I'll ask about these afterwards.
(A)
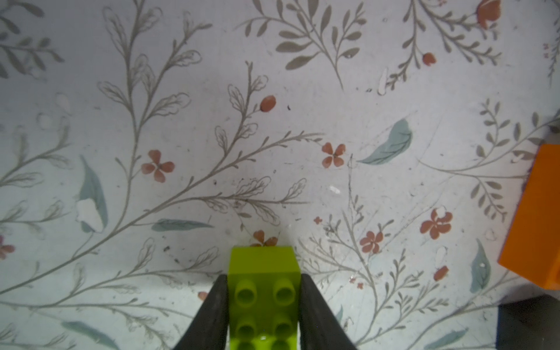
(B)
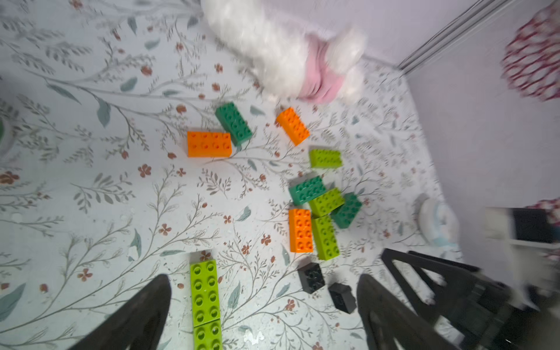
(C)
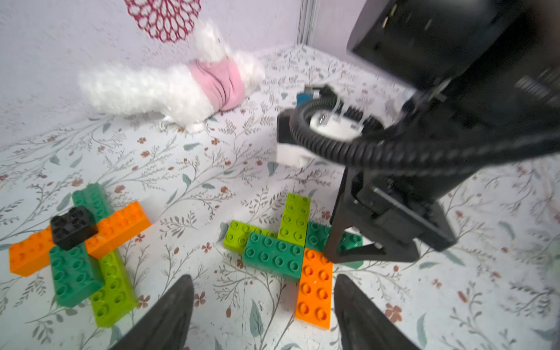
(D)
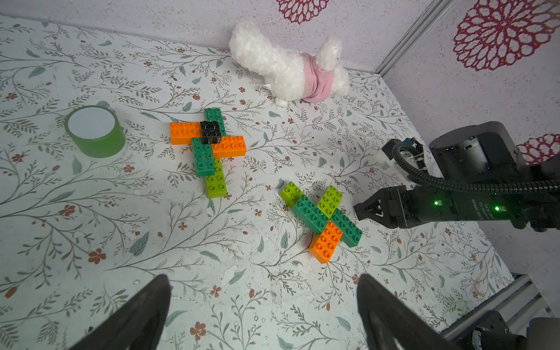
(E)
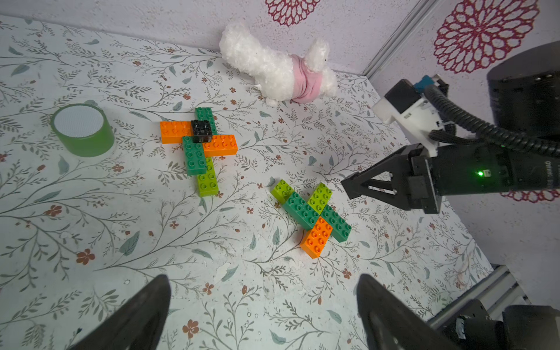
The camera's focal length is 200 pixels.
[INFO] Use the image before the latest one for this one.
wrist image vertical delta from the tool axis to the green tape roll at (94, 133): 0.4 in up
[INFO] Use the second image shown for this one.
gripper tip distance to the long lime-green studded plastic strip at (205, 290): 7.2 in
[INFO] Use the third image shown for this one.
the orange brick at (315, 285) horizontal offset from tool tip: 2.0 in right
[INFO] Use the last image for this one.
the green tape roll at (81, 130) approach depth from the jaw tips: 8.0 in
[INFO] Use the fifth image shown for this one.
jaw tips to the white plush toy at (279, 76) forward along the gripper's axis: 17.0 in
